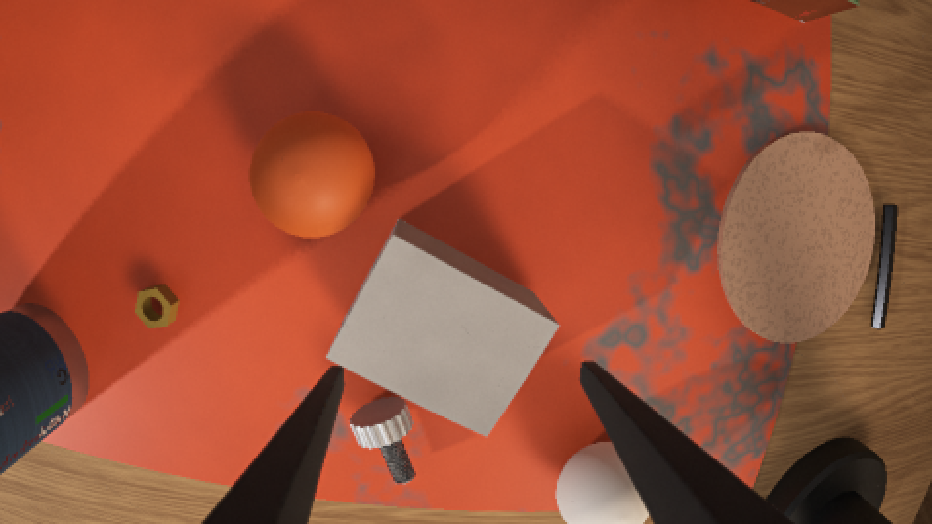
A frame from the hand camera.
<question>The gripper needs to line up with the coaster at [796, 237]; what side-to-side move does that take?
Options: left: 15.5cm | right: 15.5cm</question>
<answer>right: 15.5cm</answer>
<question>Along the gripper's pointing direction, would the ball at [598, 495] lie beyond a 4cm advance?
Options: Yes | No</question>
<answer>No</answer>
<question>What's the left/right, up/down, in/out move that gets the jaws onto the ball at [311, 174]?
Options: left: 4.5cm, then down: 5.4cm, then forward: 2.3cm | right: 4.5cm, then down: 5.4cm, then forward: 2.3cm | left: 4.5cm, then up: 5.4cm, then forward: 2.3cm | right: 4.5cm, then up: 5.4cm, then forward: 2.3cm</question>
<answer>left: 4.5cm, then up: 5.4cm, then forward: 2.3cm</answer>
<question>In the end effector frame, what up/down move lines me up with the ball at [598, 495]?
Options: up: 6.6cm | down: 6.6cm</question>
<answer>down: 6.6cm</answer>
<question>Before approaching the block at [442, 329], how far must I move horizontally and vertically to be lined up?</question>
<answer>left: 0.5cm, then up: 0.6cm</answer>
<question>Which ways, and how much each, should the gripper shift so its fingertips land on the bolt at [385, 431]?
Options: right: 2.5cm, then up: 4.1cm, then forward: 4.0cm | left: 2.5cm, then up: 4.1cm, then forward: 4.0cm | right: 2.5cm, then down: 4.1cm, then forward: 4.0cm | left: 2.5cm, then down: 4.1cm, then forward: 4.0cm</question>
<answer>left: 2.5cm, then down: 4.1cm, then forward: 4.0cm</answer>
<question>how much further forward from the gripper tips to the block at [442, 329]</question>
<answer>2.3cm</answer>
